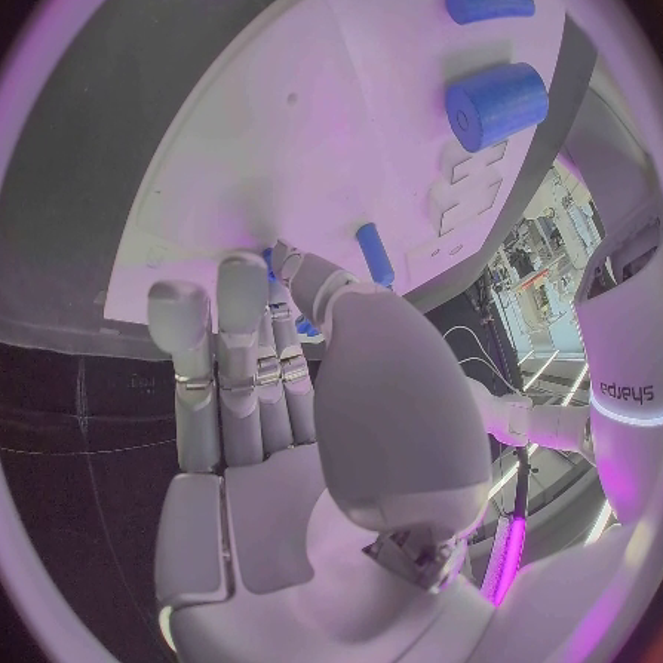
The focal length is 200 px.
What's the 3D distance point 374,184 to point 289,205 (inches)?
2.4 inches
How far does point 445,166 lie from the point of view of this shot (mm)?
119 millimetres
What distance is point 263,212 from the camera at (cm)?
11.5 centimetres
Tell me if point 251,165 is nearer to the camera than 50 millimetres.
nope
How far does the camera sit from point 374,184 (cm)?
12.4 centimetres
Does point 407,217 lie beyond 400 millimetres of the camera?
nope
